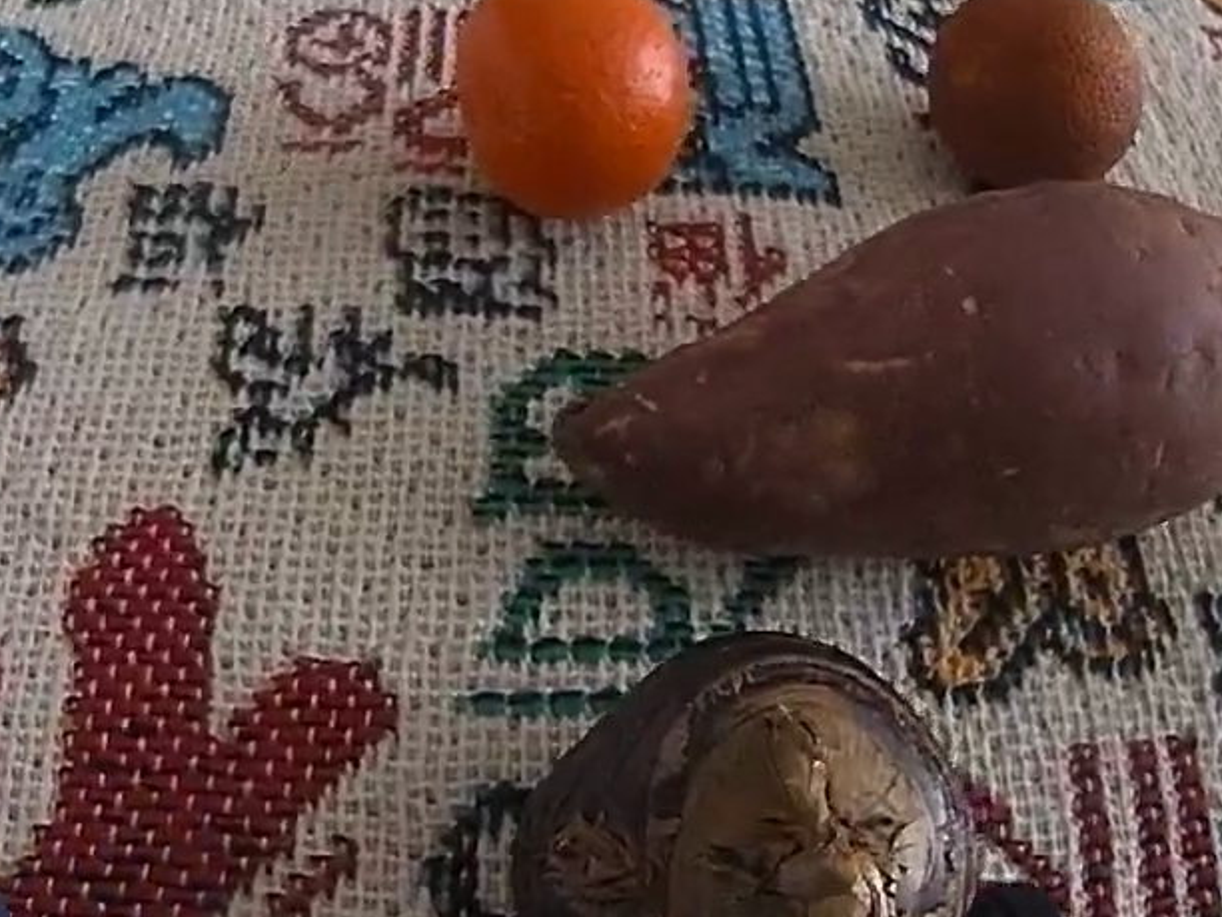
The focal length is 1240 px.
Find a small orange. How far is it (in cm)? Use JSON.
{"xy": [572, 68], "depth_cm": 13.8}
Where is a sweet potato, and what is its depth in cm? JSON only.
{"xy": [1049, 366], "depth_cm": 11.2}
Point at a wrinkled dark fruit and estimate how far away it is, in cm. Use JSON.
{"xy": [749, 862], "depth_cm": 9.6}
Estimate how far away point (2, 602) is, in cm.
13.5
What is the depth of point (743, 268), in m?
0.158
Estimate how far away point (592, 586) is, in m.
0.136
